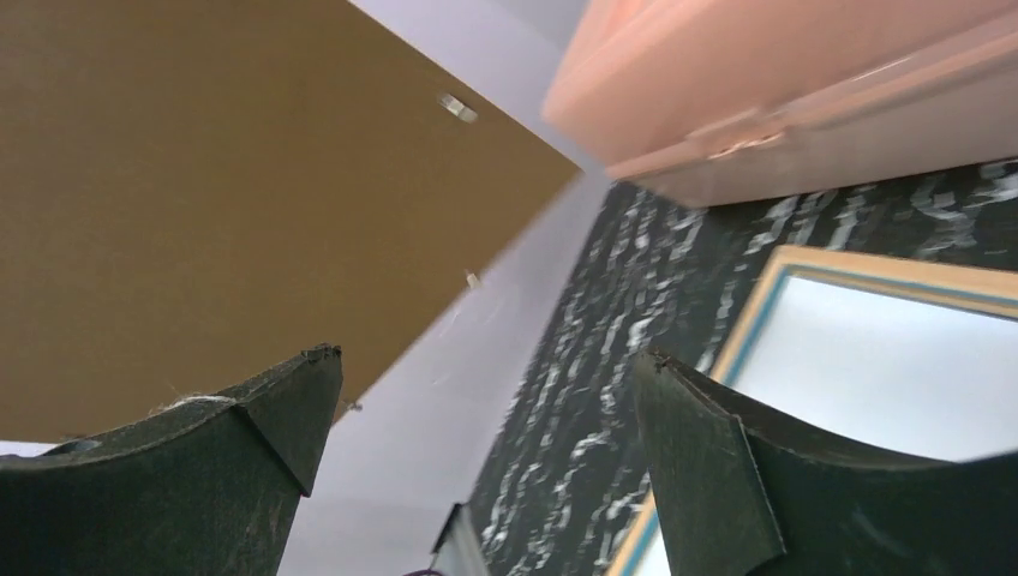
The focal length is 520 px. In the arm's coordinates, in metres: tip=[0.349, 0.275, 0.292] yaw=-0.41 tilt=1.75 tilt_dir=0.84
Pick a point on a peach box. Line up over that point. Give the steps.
Peach box: pixel (736, 101)
Going straight down, the gripper lands: below the image
Gap right in the image ≈ 0.110 m
Gap up in the image ≈ 0.243 m
Image right, in the arm's axes = (cos(yaw), sin(yaw)) = (cos(-0.41), sin(-0.41)) = (0.917, -0.399)
Image up, in the arm's axes = (-sin(yaw), cos(yaw)) = (0.399, 0.917)
Move = gap right · image right + gap up · image up = 0.110 · (0.917, -0.399) + 0.243 · (0.399, 0.917) = (0.198, 0.179) m
New position = tip + move = (0.349, 0.275) + (0.198, 0.179) = (0.547, 0.454) m
Distance to move = √(0.198² + 0.179²) = 0.267 m
Lined up before moving (within 0.02 m)? 0.267 ≥ 0.02, so no
